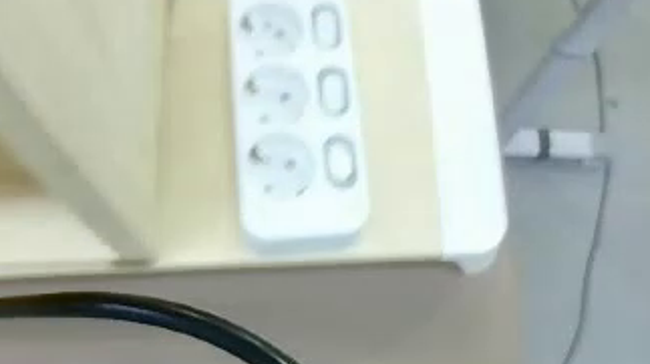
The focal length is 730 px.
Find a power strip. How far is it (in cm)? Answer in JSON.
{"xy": [294, 101], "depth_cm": 39.6}
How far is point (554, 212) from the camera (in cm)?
145.1
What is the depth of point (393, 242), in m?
0.43
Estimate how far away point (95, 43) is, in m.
0.26
